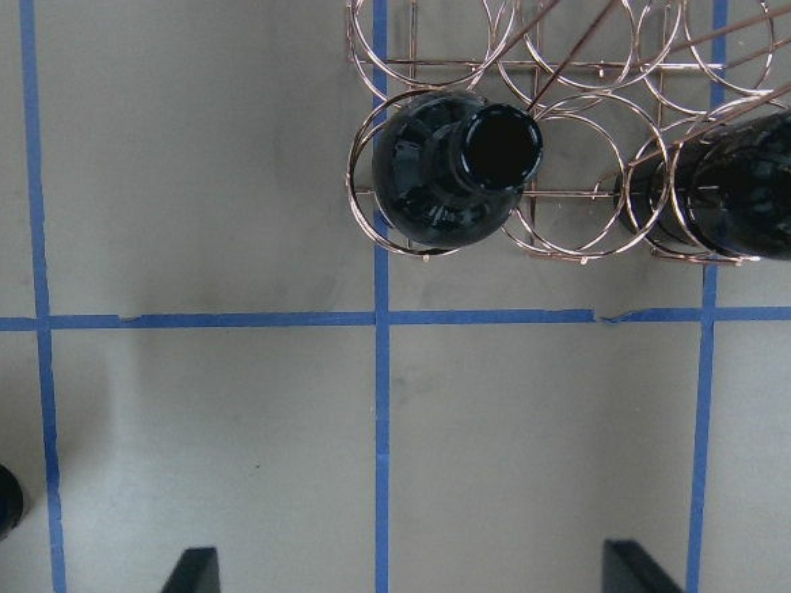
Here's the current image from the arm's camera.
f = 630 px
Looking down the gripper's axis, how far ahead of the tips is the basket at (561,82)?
around 29.2 cm

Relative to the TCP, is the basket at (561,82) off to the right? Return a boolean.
true

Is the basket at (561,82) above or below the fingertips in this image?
above

